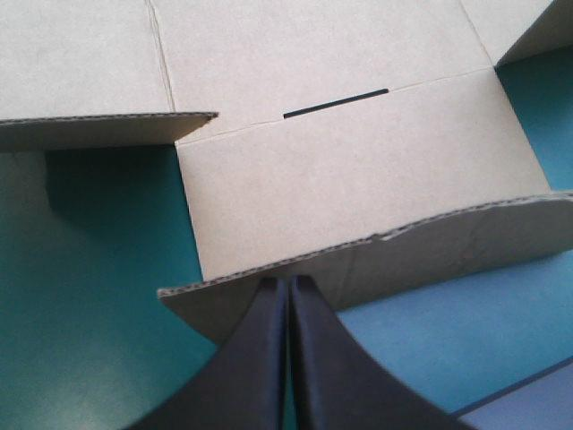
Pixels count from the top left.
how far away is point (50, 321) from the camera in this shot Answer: Roughly 21.2 centimetres
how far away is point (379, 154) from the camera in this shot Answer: Roughly 23.7 centimetres
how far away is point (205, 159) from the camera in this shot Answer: Roughly 23.7 centimetres
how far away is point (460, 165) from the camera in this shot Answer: Roughly 23.5 centimetres
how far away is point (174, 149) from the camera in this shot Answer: Roughly 24.0 centimetres
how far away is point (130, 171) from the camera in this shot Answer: Roughly 23.6 centimetres
